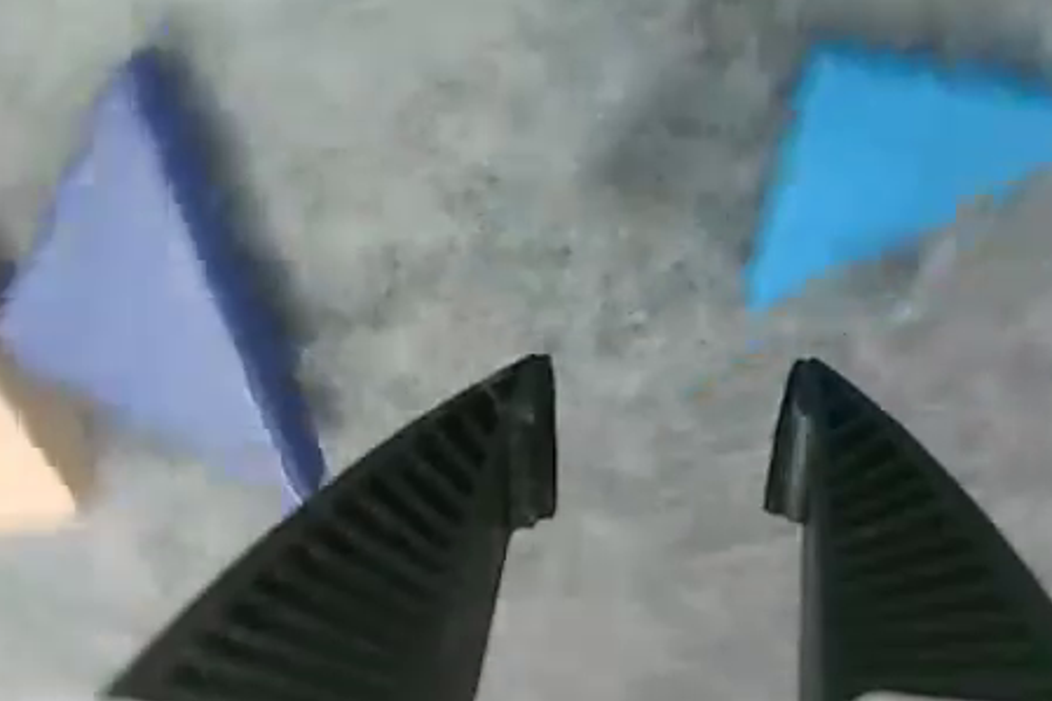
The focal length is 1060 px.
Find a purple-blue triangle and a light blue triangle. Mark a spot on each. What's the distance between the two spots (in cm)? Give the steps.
Purple-blue triangle: at (146, 289), depth ~ 13.4 cm
Light blue triangle: at (900, 151), depth ~ 11.8 cm
Gap across the image ~ 9.2 cm
Depth gap = 13.4 - 11.8 = 1.6 cm
Straight-line distance = sqrt(gap across the image**2 + depth gap**2) = sqrt(9.2**2 + 1.6**2) = 9.3 cm
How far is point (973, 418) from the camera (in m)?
0.147
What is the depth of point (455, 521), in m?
0.100
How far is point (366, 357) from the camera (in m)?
0.149
